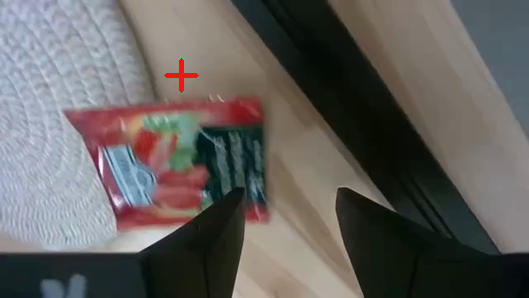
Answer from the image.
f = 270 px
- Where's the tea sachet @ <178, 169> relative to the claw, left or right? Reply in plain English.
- I'm going with left.
